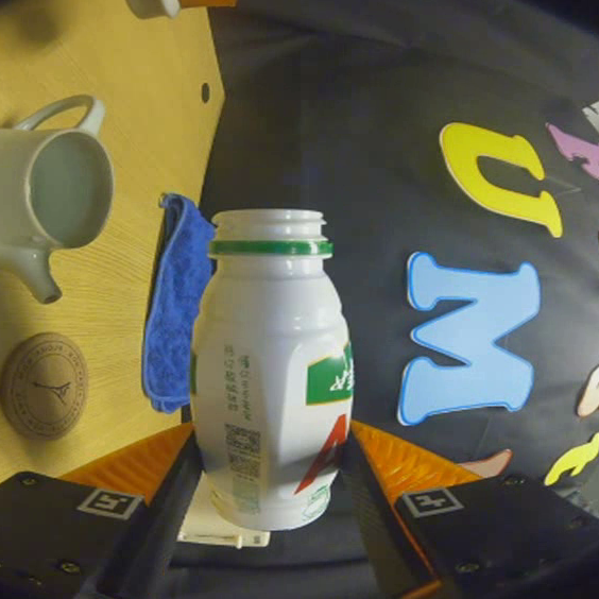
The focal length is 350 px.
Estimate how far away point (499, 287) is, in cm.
50.9
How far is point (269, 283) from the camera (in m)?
0.100
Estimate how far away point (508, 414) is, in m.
0.563
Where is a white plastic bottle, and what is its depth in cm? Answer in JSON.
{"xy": [273, 378], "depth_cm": 10.0}
